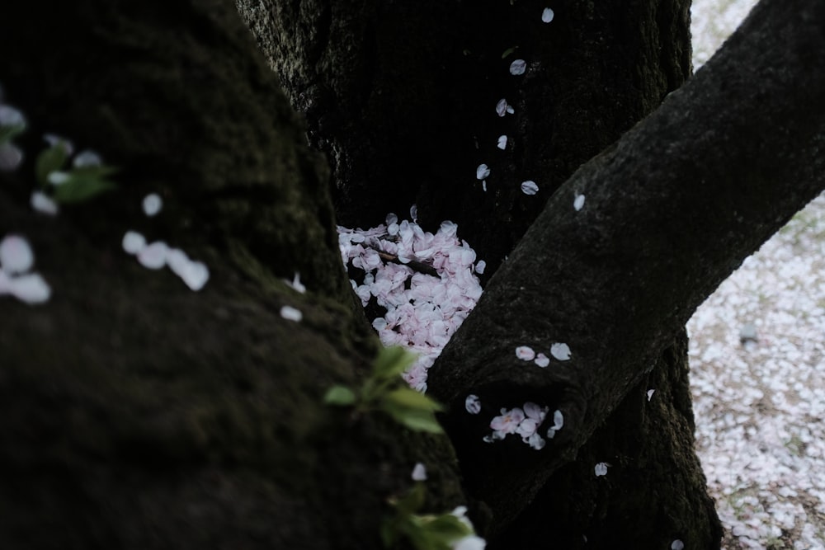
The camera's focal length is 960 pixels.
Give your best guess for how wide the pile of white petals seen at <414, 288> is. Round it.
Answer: approx. 15 cm
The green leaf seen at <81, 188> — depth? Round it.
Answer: approx. 52 cm
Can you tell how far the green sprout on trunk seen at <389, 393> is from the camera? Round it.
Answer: approx. 57 cm
